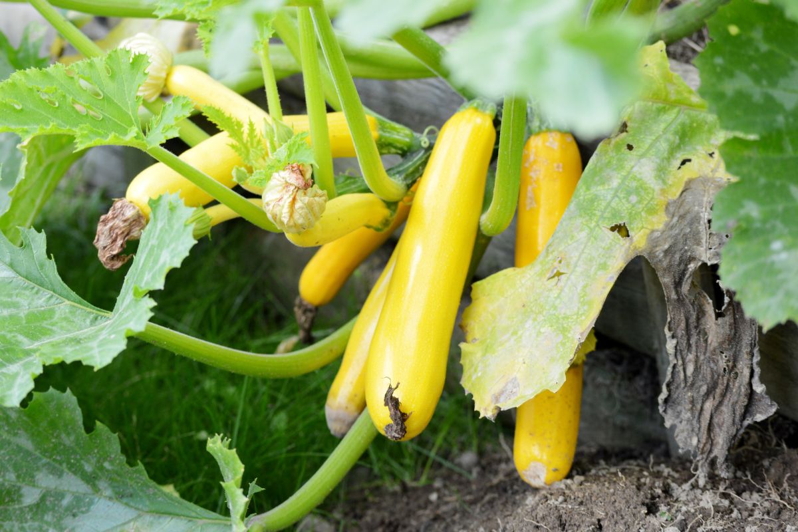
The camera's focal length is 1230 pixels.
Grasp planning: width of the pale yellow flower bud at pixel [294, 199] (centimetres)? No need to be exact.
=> About 4 cm.
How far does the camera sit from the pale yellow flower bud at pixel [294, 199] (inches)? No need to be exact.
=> It's about 25 in away.
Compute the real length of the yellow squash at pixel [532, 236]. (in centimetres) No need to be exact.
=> Estimated 22 cm.
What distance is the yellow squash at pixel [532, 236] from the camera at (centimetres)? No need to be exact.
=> Looks like 75 cm.
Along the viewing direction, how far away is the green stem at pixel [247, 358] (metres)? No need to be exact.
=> About 0.72 m.
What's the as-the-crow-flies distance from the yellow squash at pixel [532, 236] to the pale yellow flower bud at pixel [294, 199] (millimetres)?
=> Approximately 179 mm.
